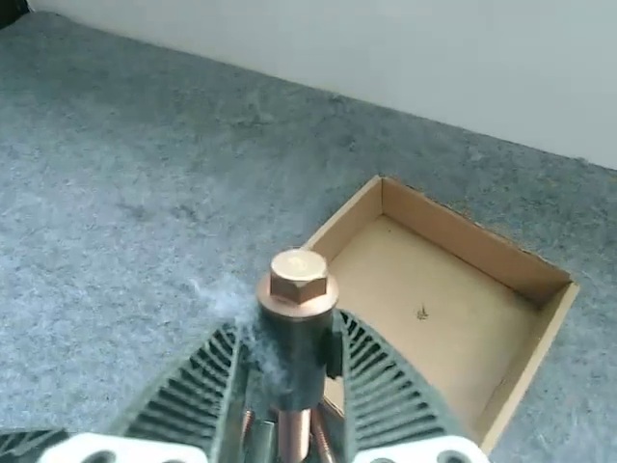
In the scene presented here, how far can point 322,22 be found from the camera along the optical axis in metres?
0.419

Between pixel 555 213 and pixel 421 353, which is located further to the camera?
pixel 555 213

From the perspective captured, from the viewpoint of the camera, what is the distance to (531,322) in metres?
0.298

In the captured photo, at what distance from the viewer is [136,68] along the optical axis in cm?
51.1

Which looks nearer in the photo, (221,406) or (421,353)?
(221,406)

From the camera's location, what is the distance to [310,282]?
0.106 meters

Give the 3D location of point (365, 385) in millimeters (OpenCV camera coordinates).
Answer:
(10, 33, 93)

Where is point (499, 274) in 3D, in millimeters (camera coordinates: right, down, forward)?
(128, 31, 312)

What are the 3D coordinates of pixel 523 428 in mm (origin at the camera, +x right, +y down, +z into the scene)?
(122, 118, 261)

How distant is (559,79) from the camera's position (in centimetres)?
35.8

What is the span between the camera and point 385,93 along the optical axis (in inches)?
17.46

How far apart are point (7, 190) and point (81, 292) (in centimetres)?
15.1

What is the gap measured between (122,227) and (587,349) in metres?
0.358

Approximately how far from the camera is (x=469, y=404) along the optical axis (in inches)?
10.54

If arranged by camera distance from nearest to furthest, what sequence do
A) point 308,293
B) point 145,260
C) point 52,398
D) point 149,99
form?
point 308,293, point 52,398, point 145,260, point 149,99

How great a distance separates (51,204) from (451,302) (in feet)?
1.124

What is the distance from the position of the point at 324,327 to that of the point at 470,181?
0.314 m

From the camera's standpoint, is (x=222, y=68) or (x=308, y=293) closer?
(x=308, y=293)

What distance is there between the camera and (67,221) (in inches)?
14.47

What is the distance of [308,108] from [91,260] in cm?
25.2

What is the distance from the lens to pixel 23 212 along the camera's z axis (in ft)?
1.230

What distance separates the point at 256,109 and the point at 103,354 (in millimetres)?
278

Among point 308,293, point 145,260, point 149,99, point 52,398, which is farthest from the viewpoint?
point 149,99
